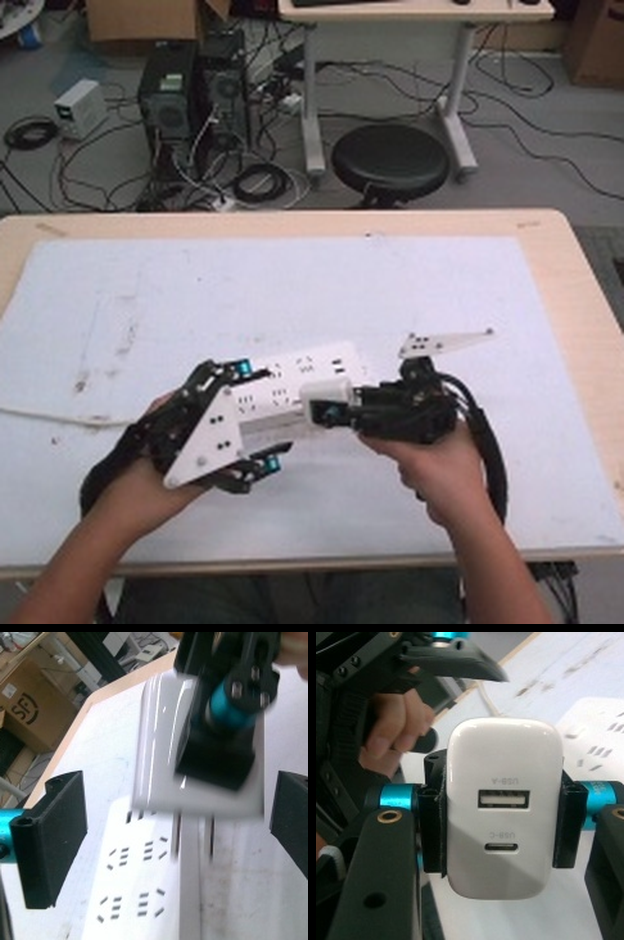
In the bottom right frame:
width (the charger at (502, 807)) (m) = 0.035
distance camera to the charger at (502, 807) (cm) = 9.0
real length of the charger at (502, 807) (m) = 0.060
